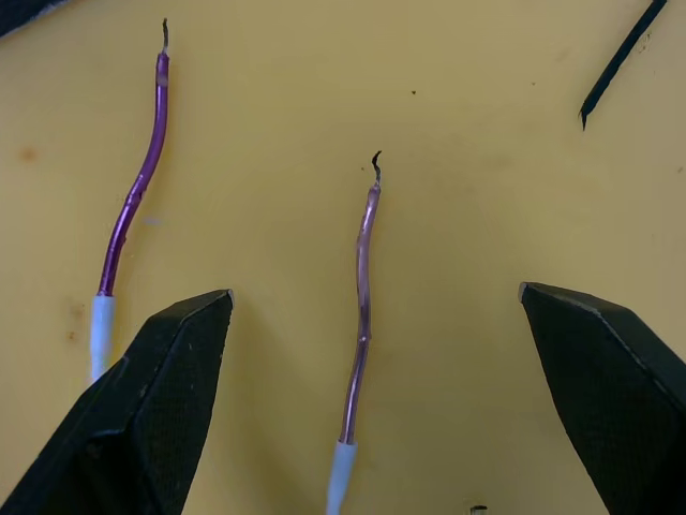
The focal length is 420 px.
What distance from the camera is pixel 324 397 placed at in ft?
0.363

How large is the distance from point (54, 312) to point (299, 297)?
0.064m

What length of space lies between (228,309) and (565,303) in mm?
74

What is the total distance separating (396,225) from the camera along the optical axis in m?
0.115

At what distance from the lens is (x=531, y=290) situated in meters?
0.098

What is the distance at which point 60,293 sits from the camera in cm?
11.0

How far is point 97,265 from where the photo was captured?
0.110 metres

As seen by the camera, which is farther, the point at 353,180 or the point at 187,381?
the point at 353,180

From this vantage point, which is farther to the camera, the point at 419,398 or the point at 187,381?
the point at 419,398

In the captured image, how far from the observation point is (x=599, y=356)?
72mm

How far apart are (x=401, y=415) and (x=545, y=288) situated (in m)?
0.049

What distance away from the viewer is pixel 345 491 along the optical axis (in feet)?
0.352

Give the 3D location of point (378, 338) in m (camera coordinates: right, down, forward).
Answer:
(0.010, 0.021, 0.112)

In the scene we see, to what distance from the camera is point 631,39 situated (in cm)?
12.5

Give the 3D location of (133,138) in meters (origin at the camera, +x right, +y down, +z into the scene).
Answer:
(-0.057, -0.033, 0.114)

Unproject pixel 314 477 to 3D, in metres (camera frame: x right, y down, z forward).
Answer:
(-0.007, 0.055, 0.107)

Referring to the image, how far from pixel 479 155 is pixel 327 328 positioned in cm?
6.5

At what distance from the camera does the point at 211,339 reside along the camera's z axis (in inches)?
3.49

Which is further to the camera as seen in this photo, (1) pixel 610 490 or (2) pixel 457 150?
(2) pixel 457 150

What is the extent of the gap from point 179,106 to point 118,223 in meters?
0.036
